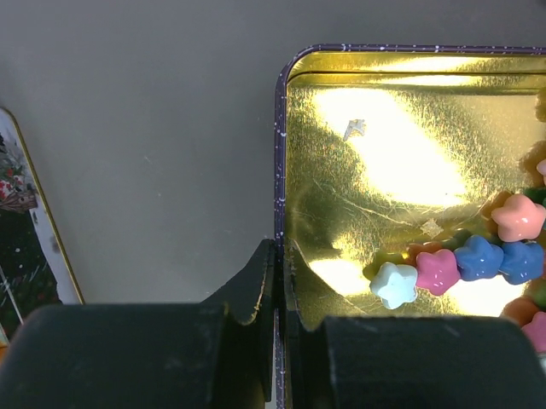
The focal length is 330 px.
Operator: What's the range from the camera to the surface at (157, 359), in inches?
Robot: About 1.2in from the camera.
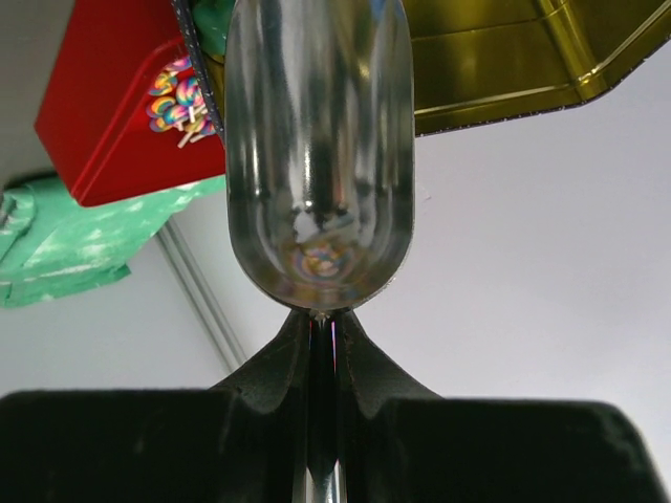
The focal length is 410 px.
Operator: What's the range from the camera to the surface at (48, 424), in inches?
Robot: About 1.3in from the camera.
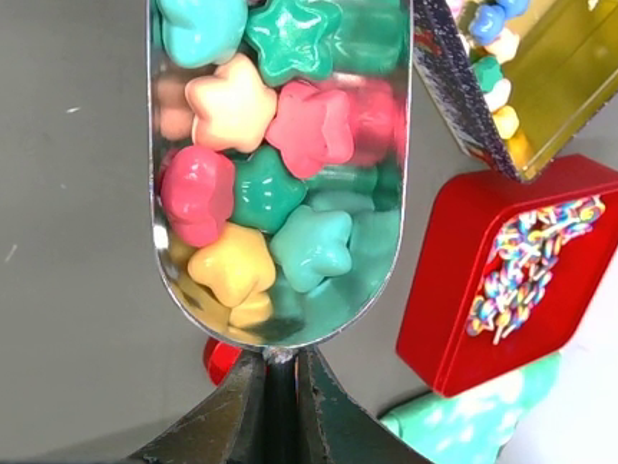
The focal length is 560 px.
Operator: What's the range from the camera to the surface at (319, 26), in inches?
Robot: About 5.1in from the camera.
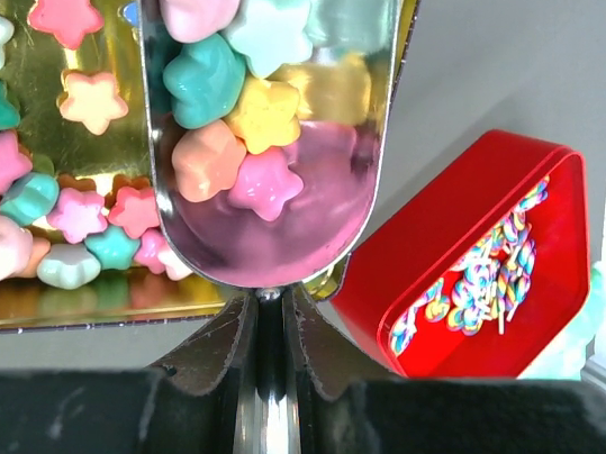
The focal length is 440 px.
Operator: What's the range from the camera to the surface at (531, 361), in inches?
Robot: About 15.1in from the camera.
